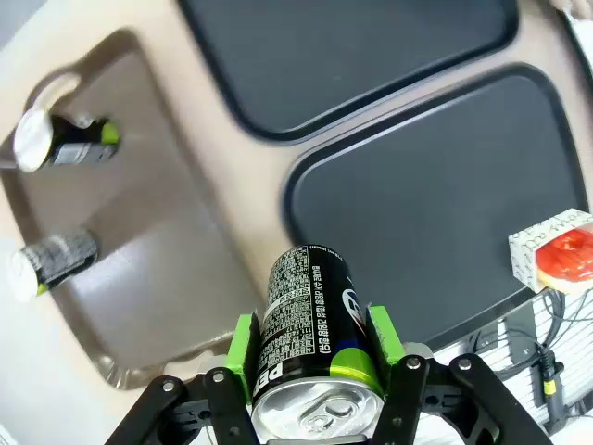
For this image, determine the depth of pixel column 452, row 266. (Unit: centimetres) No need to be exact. Somewhere near 34 cm.
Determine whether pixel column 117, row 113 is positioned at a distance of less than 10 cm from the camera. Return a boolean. False
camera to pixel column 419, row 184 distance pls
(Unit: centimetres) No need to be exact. About 32 cm.
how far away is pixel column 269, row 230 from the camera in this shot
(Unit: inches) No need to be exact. Maybe 14 in.
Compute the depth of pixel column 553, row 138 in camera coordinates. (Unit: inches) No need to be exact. It's about 12 in away.
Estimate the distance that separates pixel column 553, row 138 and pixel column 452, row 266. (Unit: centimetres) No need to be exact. About 20 cm apart.
